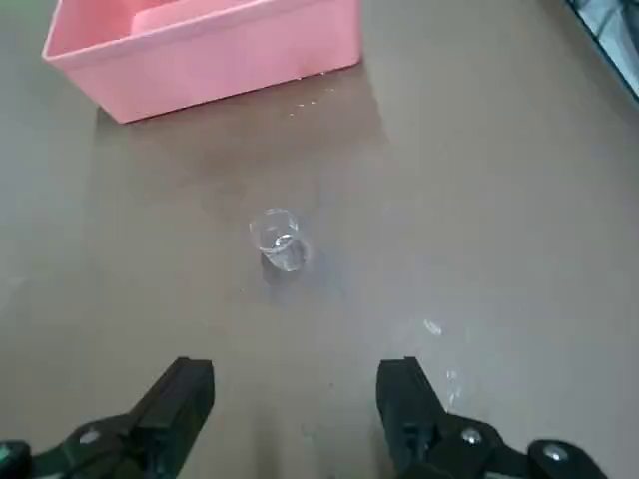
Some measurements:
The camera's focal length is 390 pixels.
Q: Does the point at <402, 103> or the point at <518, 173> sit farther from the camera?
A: The point at <402, 103>
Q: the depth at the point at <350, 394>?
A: Around 289 mm
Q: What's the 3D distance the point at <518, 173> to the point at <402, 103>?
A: Around 137 mm
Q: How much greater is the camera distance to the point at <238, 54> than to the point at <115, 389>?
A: Around 74 mm
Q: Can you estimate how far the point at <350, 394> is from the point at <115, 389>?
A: Around 199 mm
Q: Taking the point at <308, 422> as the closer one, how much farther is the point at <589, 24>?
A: Around 119 mm
